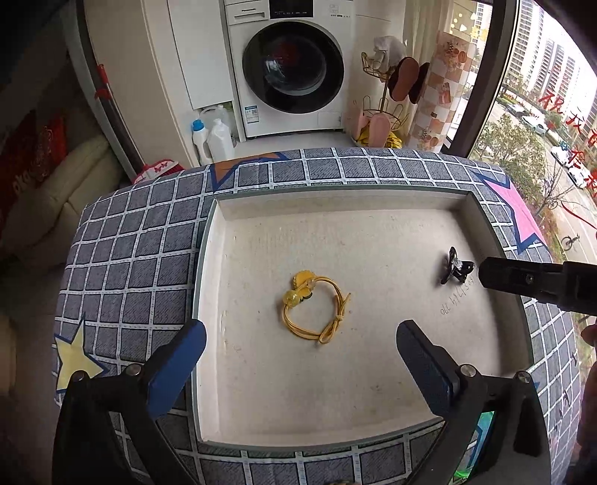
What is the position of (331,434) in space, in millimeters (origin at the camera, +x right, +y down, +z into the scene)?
(23, 135, 134)

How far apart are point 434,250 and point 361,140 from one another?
1.19 metres

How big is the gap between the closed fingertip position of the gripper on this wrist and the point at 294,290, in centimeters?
5.8

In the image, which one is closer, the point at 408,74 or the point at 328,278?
the point at 328,278

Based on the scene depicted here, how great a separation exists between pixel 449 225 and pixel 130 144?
3.630 feet

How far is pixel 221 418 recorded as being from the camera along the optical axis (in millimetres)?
140

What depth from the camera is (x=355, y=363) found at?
161mm

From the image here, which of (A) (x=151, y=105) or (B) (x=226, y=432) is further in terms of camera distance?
(A) (x=151, y=105)

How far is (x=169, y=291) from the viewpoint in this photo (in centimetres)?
19.7

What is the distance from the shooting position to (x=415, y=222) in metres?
0.23

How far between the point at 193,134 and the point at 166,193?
967 mm

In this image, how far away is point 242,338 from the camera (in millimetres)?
174

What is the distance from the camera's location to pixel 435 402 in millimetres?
61

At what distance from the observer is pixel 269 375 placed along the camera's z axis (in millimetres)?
159

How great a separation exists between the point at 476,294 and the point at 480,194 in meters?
0.18

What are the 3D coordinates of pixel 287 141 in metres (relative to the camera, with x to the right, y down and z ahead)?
(-0.079, -0.658, 1.224)

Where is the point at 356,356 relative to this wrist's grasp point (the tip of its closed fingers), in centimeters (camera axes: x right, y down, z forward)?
(4.3, 4.4, 3.4)

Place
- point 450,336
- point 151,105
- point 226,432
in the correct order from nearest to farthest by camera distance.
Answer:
point 226,432 → point 450,336 → point 151,105

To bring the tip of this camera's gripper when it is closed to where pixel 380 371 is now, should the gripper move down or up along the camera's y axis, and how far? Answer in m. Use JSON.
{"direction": "down", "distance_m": 0.056}

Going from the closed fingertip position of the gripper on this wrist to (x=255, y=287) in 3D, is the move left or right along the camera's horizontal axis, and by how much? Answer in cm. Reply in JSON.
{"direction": "left", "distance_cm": 4.0}

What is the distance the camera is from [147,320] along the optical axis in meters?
0.18

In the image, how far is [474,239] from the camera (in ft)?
0.70

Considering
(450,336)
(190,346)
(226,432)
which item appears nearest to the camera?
(190,346)

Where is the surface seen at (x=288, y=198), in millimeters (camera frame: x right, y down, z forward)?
(-12, -55, 218)

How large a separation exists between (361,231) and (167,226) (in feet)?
0.71

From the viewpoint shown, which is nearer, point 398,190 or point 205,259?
point 205,259

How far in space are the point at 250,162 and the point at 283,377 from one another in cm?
24.8
